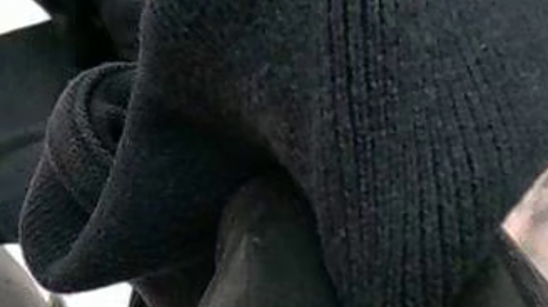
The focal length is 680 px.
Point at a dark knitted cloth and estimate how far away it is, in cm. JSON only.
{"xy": [353, 30], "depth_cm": 6.0}
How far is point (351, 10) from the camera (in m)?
0.06
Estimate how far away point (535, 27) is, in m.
0.06
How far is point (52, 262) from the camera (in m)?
0.12
